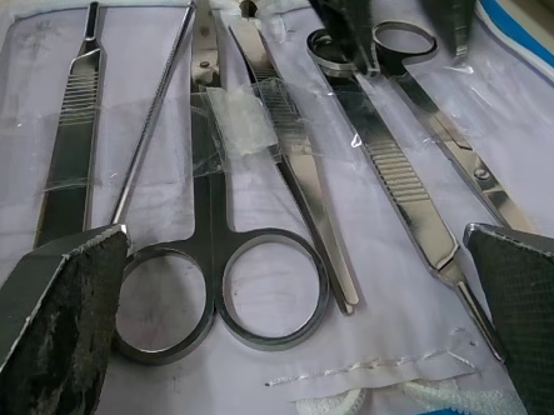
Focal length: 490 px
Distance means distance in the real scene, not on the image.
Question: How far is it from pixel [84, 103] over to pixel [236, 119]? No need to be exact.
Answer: Roughly 4 cm in a straight line.

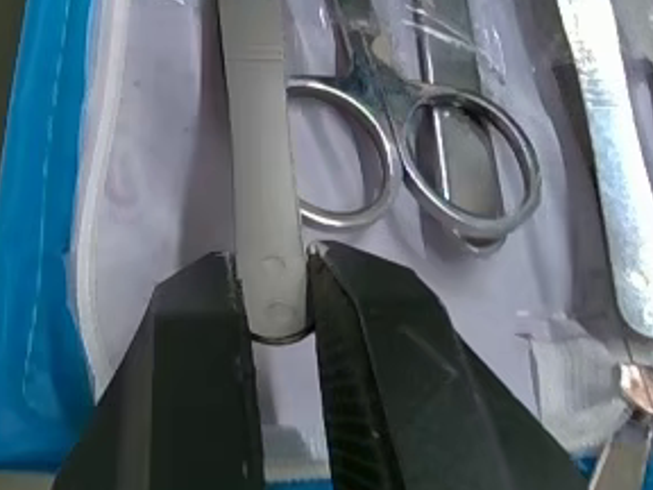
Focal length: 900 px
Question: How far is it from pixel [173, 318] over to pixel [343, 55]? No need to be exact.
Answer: Roughly 8 cm in a straight line.

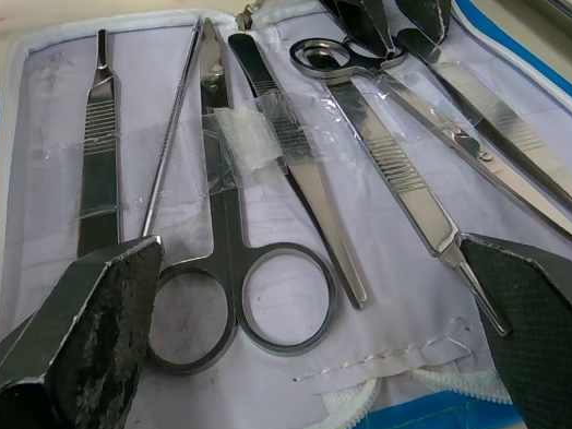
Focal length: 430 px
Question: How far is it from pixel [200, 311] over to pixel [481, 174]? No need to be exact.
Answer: Roughly 8 cm in a straight line.

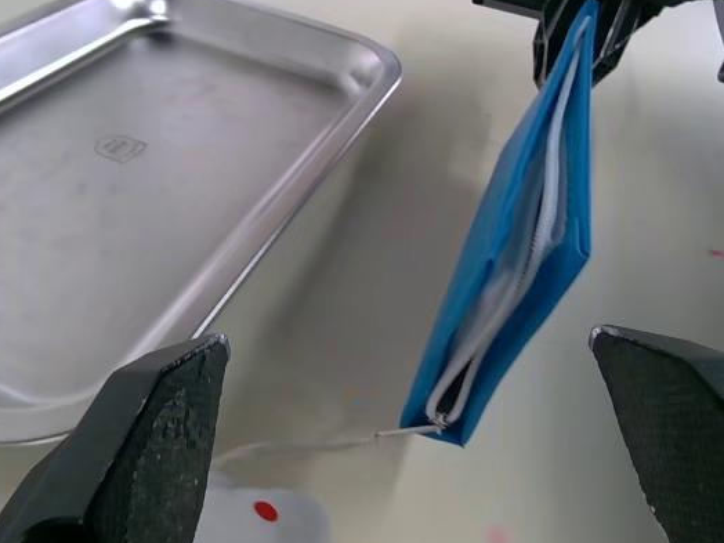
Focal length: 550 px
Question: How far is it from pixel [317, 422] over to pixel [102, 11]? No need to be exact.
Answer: Roughly 29 cm in a straight line.

